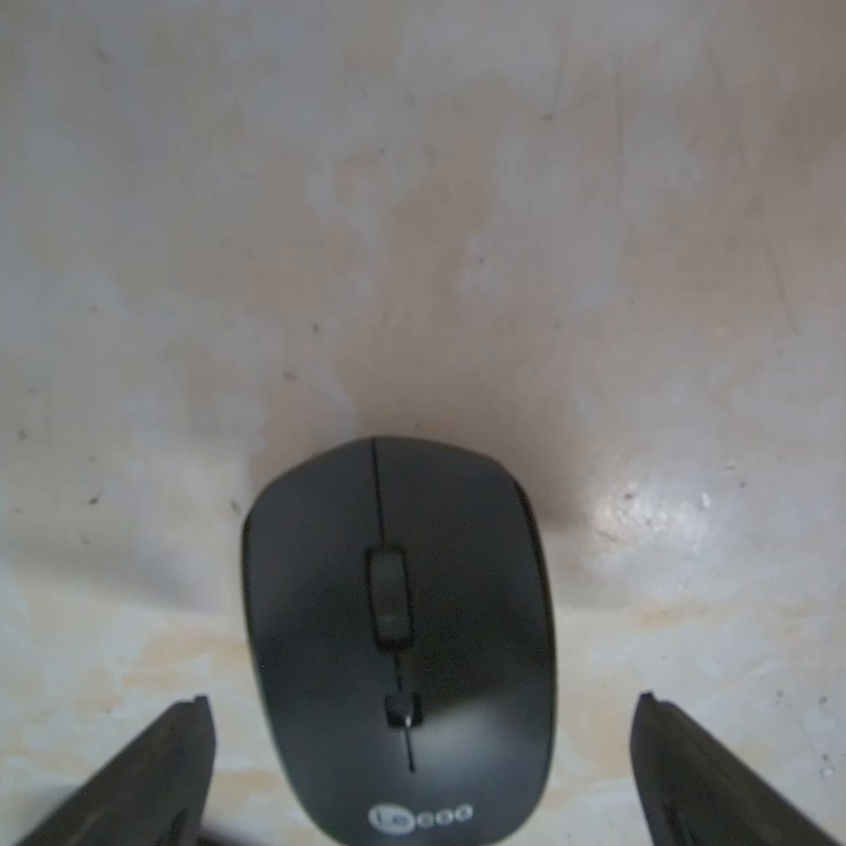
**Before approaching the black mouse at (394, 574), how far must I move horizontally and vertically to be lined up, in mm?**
left by 2 and up by 34

